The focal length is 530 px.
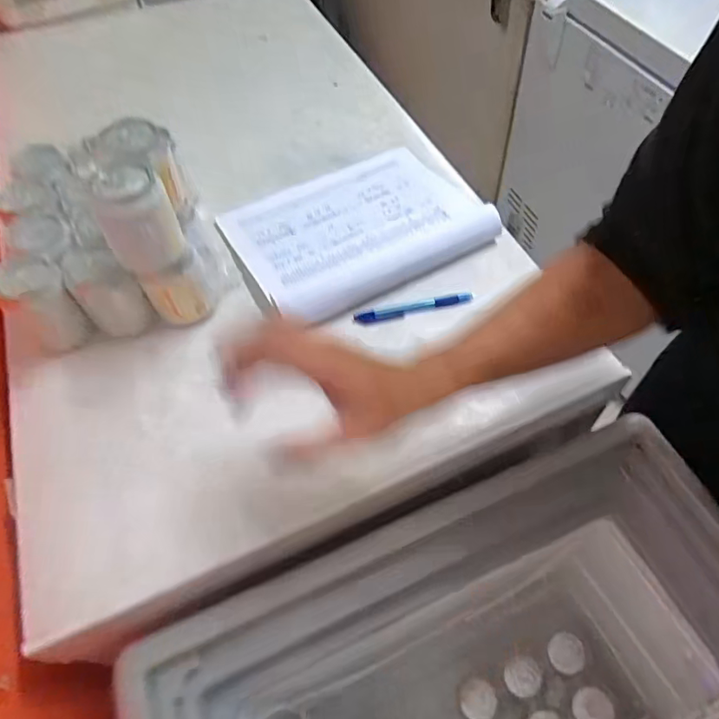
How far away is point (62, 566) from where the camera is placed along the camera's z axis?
49.2 centimetres

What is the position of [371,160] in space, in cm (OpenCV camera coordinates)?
(1.9, -27.9, 72.7)

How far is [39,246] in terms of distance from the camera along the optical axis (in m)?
0.571

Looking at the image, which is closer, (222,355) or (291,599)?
(222,355)

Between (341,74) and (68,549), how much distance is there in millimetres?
787

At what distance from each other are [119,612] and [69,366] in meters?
0.258

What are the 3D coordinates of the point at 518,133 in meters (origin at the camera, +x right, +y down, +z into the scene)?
(0.419, -0.596, 1.338)

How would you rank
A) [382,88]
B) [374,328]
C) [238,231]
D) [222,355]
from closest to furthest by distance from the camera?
[222,355] → [374,328] → [238,231] → [382,88]

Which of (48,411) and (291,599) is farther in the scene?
(48,411)

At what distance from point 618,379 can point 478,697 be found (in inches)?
18.29

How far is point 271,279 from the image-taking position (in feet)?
1.987

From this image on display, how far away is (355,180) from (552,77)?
0.785 m

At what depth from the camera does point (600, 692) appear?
0.660m

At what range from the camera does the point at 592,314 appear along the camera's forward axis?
0.403 metres

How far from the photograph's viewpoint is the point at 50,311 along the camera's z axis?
0.541 metres

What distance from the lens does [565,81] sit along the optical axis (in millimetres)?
1185

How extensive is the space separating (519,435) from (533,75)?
3.413 feet

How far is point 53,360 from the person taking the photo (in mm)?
579

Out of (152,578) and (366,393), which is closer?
(366,393)

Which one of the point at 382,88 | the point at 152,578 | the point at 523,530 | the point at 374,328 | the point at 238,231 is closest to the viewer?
the point at 152,578

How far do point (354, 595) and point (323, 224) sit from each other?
1.401 ft

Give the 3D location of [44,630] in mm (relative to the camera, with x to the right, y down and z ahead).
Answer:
(-252, 218, 456)

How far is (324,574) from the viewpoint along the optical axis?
49.5 centimetres
